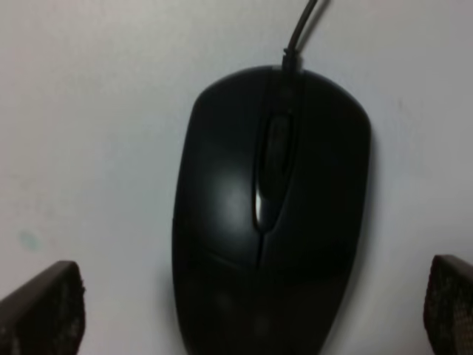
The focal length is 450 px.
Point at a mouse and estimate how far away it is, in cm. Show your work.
Pixel: (271, 190)
Endpoints: (179, 169), (365, 189)
Size in the image = √((365 − 179)² + (189 − 169)²) = 187 px
Actual size ≈ 5.5 cm
Depth = focal length × actual size / size in the image = 450 × 5.5 / 187 = 13.2 cm
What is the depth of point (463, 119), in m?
0.15
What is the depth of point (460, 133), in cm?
15.1
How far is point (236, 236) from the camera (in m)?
0.13
